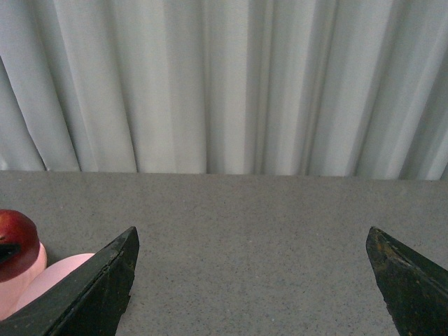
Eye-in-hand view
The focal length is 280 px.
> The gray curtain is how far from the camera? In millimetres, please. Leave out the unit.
603
